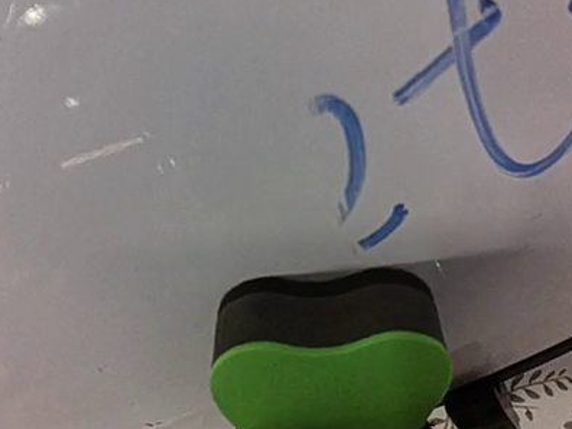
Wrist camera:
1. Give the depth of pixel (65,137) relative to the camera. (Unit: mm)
66 millimeters.
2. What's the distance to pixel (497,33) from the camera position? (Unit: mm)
60 millimeters.
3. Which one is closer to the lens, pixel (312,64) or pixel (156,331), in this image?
Pixel (312,64).
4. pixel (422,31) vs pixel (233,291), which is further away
Pixel (233,291).
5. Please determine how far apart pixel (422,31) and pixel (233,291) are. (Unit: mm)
56 millimeters.
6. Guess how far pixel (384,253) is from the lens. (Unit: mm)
86 millimeters.
